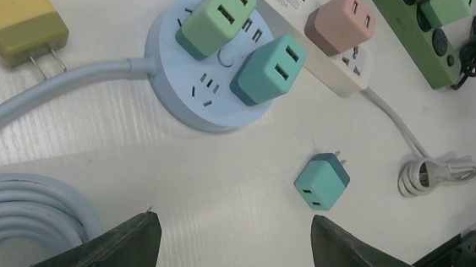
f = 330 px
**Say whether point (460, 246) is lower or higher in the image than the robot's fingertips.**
Lower.

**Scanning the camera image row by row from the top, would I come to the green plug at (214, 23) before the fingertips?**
Yes.

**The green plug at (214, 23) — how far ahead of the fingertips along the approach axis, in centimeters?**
12cm.

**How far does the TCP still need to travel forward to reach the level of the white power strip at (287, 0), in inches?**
9in.

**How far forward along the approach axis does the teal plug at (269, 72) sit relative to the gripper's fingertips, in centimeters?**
11cm.

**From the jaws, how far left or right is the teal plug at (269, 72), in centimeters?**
Right: 2cm.

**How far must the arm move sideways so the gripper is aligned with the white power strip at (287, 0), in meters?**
Right: 0.04m.

